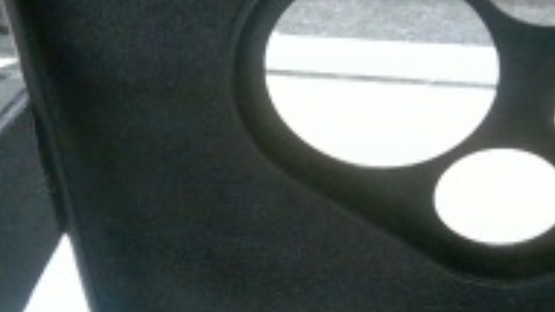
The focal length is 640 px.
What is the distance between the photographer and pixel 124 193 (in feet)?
0.29

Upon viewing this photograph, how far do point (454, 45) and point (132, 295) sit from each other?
122.2cm

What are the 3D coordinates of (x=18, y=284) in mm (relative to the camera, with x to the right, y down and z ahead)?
(-33, 17, 84)

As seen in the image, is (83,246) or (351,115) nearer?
(83,246)

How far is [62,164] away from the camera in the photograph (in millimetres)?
85

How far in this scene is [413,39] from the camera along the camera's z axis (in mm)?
1260

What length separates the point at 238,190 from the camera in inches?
3.36

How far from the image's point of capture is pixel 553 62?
2.91 inches

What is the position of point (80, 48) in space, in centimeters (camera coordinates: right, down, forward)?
(-2.4, -1.3, 7.6)

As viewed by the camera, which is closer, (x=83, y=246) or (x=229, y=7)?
(x=229, y=7)

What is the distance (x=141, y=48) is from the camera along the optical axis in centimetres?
7.6

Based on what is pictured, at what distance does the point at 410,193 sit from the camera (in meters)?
0.09

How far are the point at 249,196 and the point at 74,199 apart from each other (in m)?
0.02

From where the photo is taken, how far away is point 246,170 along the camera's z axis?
83mm

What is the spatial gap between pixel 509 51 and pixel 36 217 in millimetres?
65

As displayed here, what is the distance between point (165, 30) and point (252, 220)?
29 mm

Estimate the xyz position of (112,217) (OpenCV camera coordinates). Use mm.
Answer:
(-23, 8, 89)

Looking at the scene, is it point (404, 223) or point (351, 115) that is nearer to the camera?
point (404, 223)

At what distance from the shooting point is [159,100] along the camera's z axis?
0.260 feet

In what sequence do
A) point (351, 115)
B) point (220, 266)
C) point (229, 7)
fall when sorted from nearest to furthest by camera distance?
point (229, 7)
point (220, 266)
point (351, 115)

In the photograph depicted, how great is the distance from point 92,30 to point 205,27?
0.045 ft

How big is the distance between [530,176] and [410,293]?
0.22 metres

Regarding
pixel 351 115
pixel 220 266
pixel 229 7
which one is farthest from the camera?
pixel 351 115
